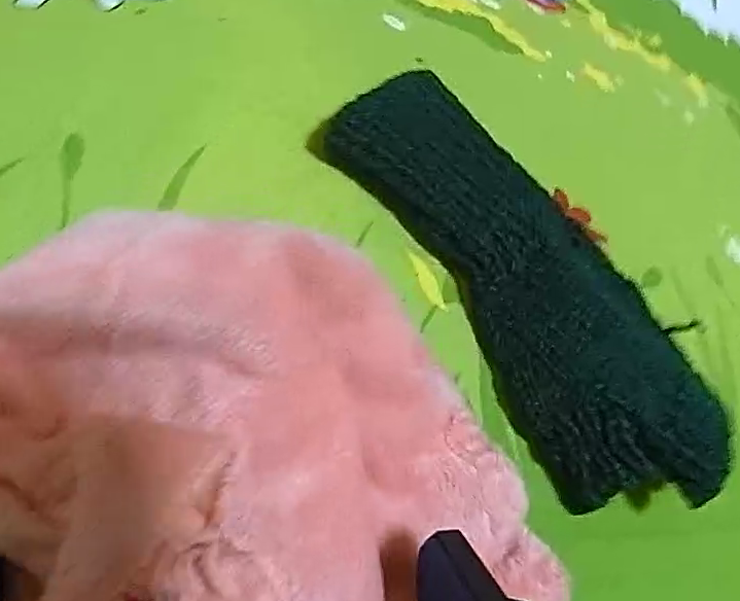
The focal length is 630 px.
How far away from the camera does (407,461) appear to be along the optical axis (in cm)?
12.4

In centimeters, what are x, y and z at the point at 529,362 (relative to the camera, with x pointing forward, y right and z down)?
(16.6, 4.3, 1.6)

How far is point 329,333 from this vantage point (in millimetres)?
119

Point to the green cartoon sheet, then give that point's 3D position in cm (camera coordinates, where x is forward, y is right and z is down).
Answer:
[118,115], at (16.3, -6.8, -5.3)

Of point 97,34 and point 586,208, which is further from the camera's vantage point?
point 586,208

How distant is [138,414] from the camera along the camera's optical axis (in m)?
0.090

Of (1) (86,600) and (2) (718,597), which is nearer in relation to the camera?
(1) (86,600)

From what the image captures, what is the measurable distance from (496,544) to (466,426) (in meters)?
0.027

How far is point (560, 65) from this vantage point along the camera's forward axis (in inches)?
11.01

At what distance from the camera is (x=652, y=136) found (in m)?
0.286

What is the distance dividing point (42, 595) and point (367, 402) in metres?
0.069

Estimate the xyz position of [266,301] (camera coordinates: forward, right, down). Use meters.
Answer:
(0.109, -0.018, 0.000)

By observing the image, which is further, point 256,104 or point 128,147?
point 256,104

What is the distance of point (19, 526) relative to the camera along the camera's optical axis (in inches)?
3.18

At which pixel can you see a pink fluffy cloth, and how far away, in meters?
(180, 393), 0.095 meters

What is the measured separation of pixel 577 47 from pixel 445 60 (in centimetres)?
10.8

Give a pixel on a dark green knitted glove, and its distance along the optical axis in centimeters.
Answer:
[530,311], 16.8 centimeters

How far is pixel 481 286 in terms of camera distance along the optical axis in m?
0.174

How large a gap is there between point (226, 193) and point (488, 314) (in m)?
0.077

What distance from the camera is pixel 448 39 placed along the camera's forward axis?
248mm
